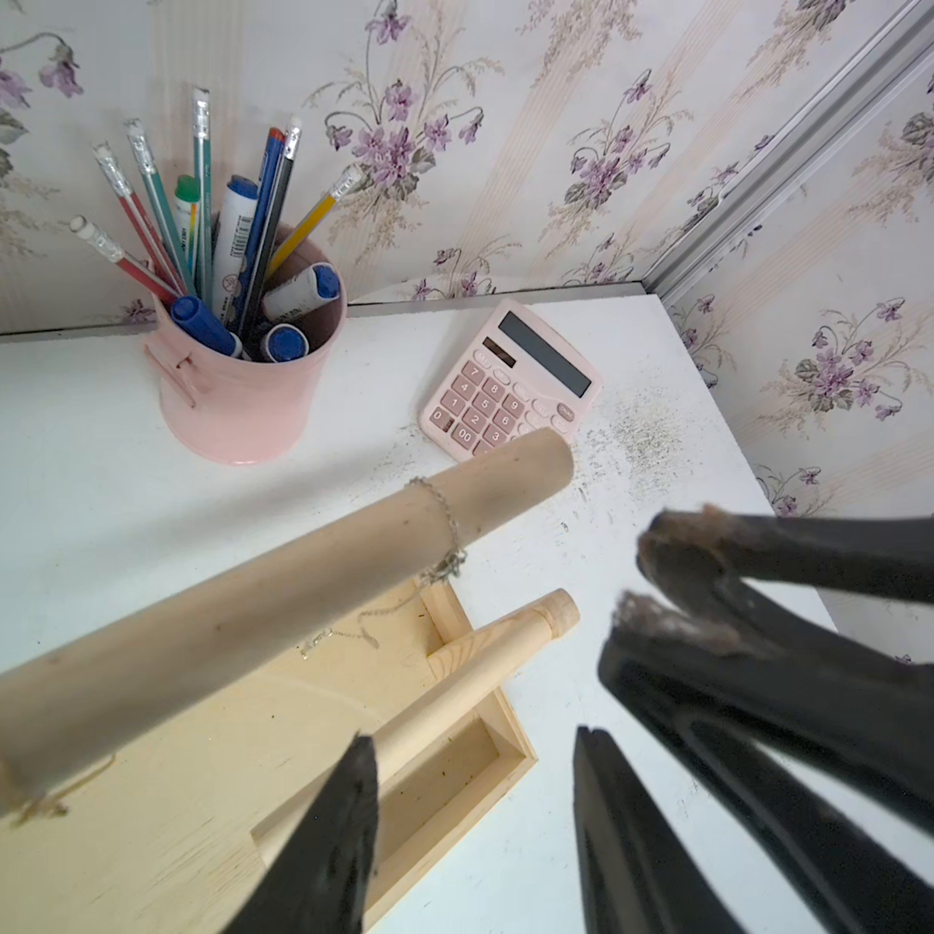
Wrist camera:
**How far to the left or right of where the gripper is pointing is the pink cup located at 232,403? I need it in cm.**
That's 13.4 centimetres to the left.

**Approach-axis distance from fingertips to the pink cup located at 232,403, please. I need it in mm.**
About 200 millimetres, forward only.

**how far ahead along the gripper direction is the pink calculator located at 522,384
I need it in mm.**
376 millimetres or so.

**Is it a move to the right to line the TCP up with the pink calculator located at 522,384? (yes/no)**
Yes

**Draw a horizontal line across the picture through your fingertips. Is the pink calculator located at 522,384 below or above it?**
In the picture, the pink calculator located at 522,384 is above the fingertips.

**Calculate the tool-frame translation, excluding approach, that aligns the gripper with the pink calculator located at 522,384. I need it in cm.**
The gripper should go 3.3 centimetres to the right and 6.3 centimetres down.

